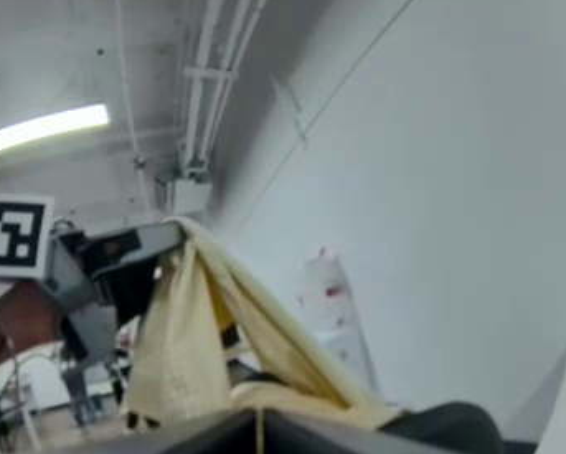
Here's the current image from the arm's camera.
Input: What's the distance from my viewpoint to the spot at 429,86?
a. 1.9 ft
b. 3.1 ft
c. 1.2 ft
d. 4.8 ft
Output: b
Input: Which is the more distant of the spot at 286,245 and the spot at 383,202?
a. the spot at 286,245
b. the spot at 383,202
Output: a
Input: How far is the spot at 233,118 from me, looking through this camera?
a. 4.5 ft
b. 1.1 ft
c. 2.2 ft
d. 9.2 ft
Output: d
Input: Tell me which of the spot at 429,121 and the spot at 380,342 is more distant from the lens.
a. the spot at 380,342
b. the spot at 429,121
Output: a
